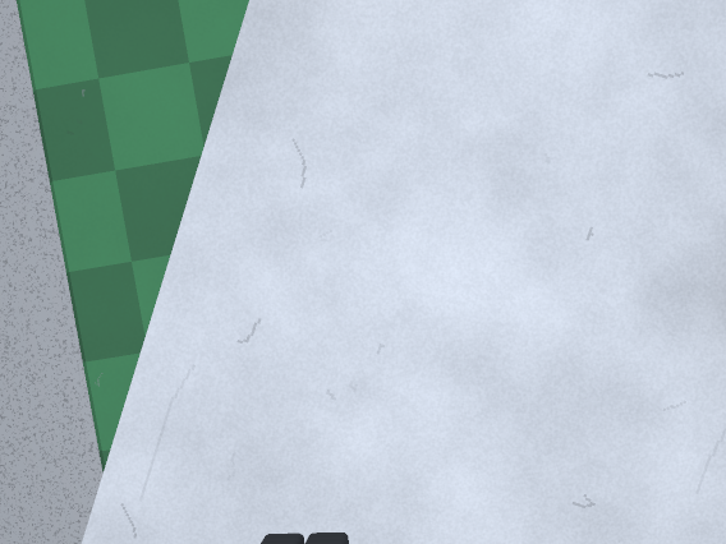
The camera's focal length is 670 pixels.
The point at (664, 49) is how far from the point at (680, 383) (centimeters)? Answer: The 3D distance between the point at (680, 383) and the point at (664, 49) comes to 8.1 cm.
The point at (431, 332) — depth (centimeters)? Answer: The estimated depth of the point at (431, 332) from the camera is 16.3 cm.
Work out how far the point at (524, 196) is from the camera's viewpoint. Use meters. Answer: The point at (524, 196) has a depth from the camera of 0.160 m.
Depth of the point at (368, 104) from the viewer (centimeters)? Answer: From the lens, the point at (368, 104) is about 16.4 cm away.
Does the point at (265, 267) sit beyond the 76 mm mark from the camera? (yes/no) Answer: yes
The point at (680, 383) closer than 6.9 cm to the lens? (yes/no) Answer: no
